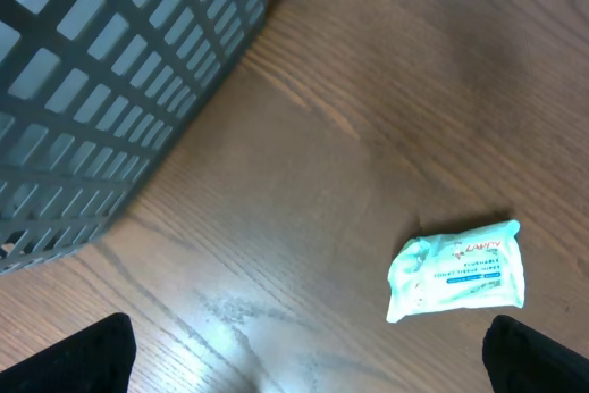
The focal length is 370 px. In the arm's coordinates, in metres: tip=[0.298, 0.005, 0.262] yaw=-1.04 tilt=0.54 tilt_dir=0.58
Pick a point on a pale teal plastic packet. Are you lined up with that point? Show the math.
Pale teal plastic packet: pixel (454, 270)
Where the gripper would land: (313, 262)
Offset right in the image ~ 0.131 m
Offset up in the image ~ -0.005 m
Image right, in the arm's axes = (cos(yaw), sin(yaw)) = (cos(-1.04), sin(-1.04)) = (0.506, -0.862)
Image up, in the arm's axes = (-sin(yaw), cos(yaw)) = (0.862, 0.506)
Move = offset right * image right + offset up * image up = 0.131 * (0.506, -0.862) + (-0.005) * (0.862, 0.506) = (0.062, -0.115) m
Target = tip + move = (0.298, 0.005) + (0.062, -0.115) = (0.360, -0.110) m
Length of the move = sqrt(0.062**2 + (-0.115)**2) = 0.131 m
Lined up (within 0.02 m)? 0.131 >= 0.02, so no
